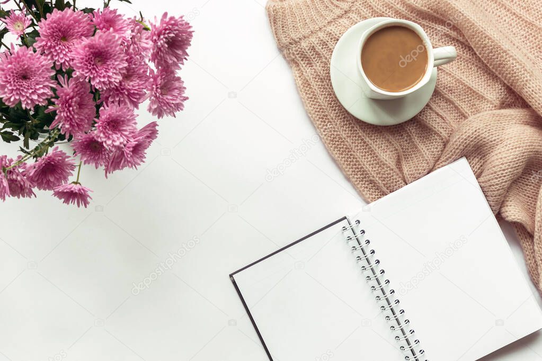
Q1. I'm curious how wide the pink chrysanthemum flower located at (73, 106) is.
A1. 2.2 in.

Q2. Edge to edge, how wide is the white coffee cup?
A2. 4.0 in.

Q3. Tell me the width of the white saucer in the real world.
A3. 5.8 in.

